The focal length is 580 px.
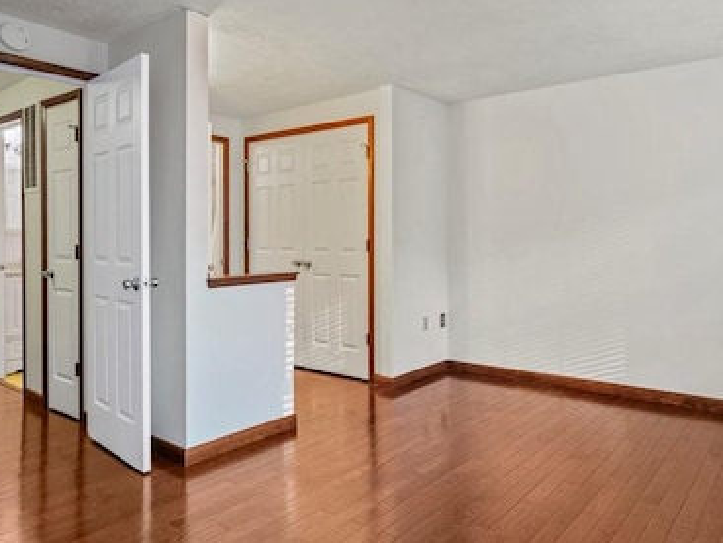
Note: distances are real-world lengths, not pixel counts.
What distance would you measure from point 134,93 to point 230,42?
794mm

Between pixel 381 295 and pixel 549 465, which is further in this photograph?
pixel 381 295

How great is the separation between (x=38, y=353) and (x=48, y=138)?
1471 millimetres

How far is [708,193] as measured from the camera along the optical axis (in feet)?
11.5

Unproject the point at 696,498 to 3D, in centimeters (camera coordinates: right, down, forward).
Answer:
(148, 100, 244)

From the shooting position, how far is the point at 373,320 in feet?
15.0

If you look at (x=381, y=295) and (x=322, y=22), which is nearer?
(x=322, y=22)

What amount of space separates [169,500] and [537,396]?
2512 millimetres

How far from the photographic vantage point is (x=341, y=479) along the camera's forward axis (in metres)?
2.81

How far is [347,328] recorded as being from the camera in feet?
15.6

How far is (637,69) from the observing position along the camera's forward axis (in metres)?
3.70

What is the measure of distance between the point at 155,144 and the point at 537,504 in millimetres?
2605

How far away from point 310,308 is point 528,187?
6.88 ft

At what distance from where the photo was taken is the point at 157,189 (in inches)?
126

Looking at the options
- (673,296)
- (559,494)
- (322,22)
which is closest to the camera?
(559,494)

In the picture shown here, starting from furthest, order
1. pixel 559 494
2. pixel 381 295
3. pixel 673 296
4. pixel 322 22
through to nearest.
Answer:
pixel 381 295 > pixel 673 296 > pixel 322 22 > pixel 559 494

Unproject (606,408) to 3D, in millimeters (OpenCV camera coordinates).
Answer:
(1644, 912, 3731)

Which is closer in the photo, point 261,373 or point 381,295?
point 261,373

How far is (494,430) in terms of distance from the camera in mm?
3404

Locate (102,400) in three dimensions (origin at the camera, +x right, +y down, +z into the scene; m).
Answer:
(-1.36, 0.68, 3.31)

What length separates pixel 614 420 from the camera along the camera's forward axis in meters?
3.49

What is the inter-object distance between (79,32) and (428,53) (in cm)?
200

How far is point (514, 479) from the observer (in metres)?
2.71
